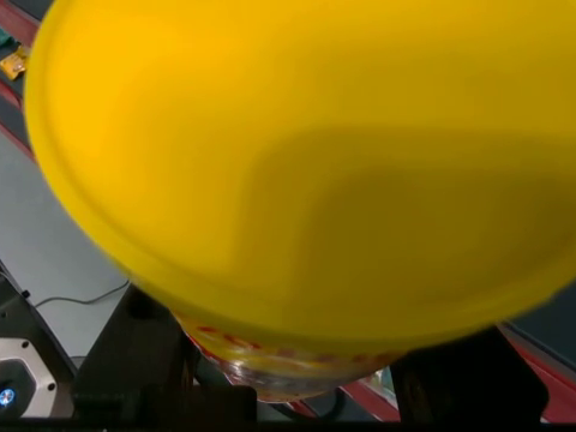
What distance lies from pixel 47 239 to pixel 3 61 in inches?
23.50

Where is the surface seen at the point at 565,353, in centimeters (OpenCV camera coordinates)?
(18.7, 9.3, 28.7)

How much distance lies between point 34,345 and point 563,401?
0.480 m

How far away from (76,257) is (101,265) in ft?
0.323

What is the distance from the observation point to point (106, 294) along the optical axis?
4.088ft

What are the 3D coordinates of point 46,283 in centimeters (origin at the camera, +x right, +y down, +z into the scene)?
(-80.9, 22.8, 125.5)

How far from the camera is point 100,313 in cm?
121.8

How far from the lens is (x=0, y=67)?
3.352 ft

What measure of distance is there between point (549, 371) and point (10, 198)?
1.655m

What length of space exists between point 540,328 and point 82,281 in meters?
1.306

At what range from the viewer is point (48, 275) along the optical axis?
4.163ft

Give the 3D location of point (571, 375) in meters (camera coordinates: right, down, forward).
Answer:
(0.187, 0.106, 0.281)

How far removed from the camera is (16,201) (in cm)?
139.0

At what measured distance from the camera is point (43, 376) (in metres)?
0.391

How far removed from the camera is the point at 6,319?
420 mm

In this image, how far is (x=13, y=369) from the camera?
1.296ft

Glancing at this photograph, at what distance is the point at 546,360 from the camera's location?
0.286 metres
